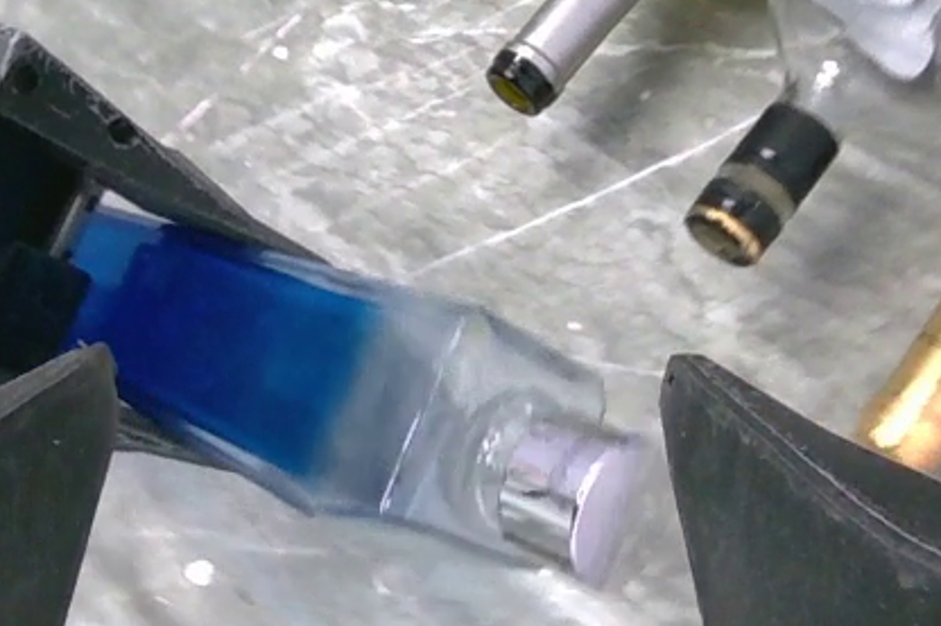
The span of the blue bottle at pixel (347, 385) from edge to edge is 58 millimeters.
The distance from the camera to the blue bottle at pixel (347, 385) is 239 millimeters.
